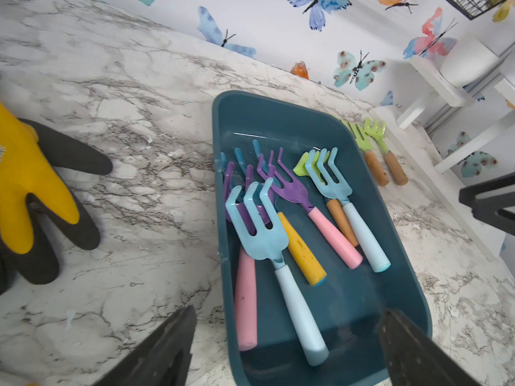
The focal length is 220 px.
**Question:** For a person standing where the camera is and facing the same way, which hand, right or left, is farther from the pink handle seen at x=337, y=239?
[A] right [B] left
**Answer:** [B] left

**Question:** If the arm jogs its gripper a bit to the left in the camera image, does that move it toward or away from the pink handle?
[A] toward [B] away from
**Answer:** [B] away from

